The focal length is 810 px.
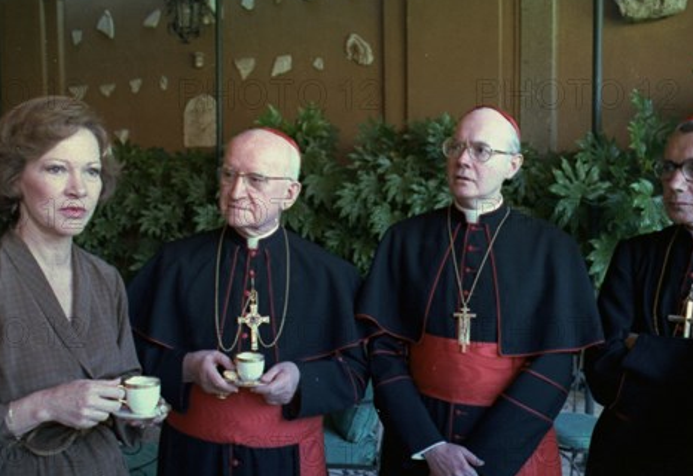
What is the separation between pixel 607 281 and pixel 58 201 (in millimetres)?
1724

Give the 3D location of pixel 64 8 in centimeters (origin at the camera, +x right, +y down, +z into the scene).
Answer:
(-324, -264, 927)

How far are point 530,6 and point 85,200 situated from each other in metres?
4.83

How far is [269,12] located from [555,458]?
5.90 meters

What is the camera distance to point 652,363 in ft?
7.38

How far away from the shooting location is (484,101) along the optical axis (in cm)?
629

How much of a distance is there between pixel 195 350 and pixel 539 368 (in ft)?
3.68

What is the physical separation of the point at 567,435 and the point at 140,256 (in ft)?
13.5

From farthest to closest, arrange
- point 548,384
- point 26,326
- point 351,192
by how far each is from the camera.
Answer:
point 351,192
point 548,384
point 26,326

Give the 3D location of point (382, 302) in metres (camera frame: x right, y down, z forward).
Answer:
(0.12, 0.22, 2.75)

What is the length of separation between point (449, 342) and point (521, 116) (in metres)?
3.90

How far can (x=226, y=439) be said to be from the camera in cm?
255

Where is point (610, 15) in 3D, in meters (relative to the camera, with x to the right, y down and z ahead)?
(1.87, -1.58, 5.83)

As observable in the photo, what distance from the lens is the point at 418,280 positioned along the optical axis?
108 inches

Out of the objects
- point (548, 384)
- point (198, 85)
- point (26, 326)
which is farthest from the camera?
point (198, 85)

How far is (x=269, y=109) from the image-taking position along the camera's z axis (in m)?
6.29

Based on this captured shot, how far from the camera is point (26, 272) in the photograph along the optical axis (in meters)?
1.90

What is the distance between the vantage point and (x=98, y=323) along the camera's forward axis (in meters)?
2.03

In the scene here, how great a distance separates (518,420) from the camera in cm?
250

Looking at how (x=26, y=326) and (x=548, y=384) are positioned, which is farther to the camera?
(x=548, y=384)

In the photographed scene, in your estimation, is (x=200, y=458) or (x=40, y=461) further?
(x=200, y=458)

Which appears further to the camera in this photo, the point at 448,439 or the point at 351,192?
the point at 351,192

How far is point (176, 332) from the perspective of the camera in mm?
2718
